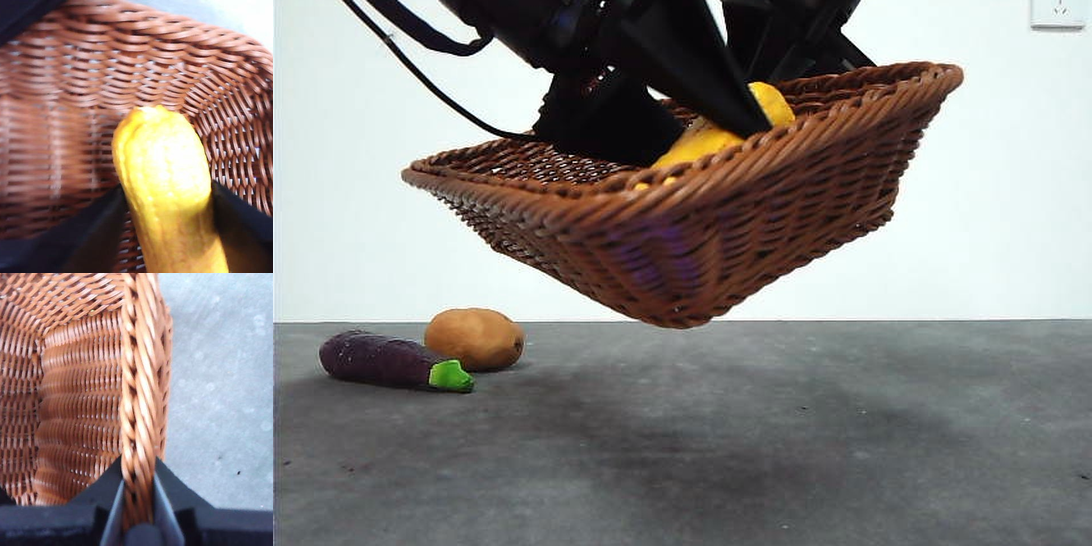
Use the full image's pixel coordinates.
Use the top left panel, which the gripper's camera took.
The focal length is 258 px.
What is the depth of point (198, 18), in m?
0.464
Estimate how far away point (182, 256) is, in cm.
13.7
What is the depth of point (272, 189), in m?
0.197
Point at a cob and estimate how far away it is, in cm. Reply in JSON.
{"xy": [165, 182], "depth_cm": 13.1}
